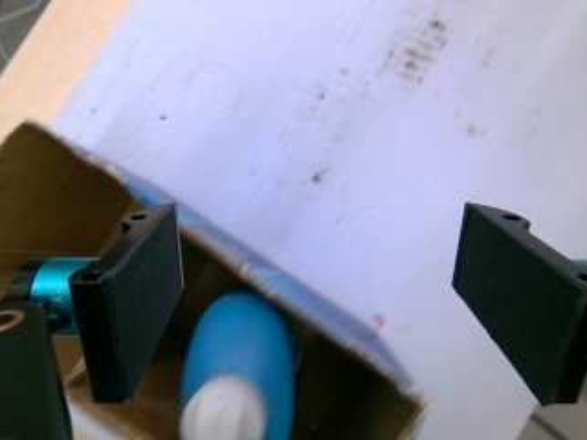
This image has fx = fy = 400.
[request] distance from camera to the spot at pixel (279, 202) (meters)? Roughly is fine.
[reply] 0.36 m
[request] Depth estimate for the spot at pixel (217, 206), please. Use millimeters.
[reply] 359 mm
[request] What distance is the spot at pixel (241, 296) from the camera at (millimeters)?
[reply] 213 mm
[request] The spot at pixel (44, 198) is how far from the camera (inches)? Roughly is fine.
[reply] 10 in
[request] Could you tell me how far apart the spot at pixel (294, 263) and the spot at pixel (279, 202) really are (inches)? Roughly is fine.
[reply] 2 in
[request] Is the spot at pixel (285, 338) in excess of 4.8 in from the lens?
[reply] Yes
